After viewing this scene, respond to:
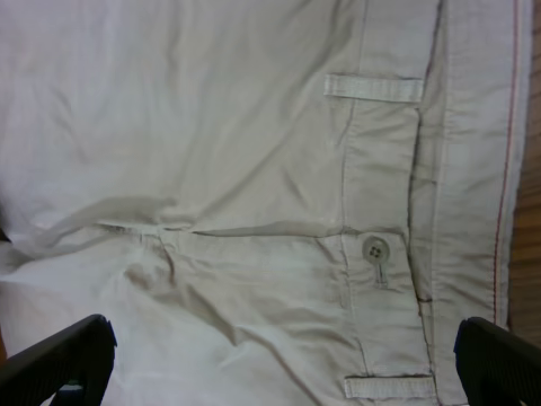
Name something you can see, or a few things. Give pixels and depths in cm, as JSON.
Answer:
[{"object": "button", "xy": [377, 250], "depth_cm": 23.0}]

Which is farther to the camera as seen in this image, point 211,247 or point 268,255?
point 211,247

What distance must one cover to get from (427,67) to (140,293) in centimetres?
29.3

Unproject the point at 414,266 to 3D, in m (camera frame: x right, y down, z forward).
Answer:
(0.089, 0.039, 0.222)

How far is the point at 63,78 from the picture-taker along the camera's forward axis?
354mm

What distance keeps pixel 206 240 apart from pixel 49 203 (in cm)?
19.9

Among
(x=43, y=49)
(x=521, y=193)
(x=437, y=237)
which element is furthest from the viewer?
(x=43, y=49)

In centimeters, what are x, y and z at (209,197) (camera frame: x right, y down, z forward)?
(-4.8, -0.4, 29.0)

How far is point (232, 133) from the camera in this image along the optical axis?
273 mm

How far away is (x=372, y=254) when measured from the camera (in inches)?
9.12

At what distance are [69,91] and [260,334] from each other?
28.5cm

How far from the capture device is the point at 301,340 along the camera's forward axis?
261mm

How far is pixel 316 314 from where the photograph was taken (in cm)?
25.6

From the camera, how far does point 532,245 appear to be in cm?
19.0

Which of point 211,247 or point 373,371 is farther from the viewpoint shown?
point 211,247

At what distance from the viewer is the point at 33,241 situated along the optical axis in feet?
1.329

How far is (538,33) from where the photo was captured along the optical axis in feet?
0.586

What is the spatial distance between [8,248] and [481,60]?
49.2cm
